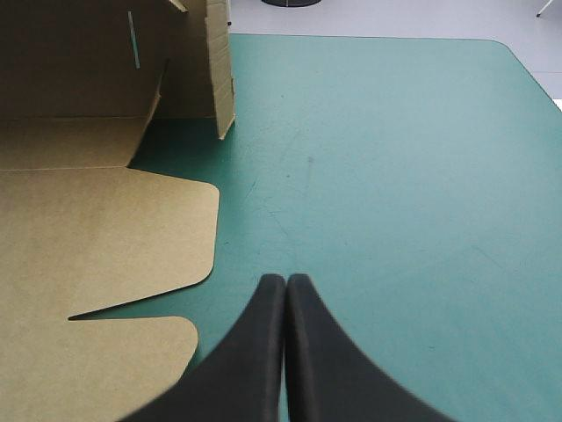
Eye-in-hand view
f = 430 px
Question: Suppose you drive the end effector forward by 0.5 m. Would you still come up short of the teal-green cover at (394, 176)?
[A] No [B] Yes
Answer: [A] No

Question: My fingers vs the teal-green cover at (394, 176): how far apart, left to right?
[A] 0.115 m left [B] 0.115 m right
Answer: [B] 0.115 m right

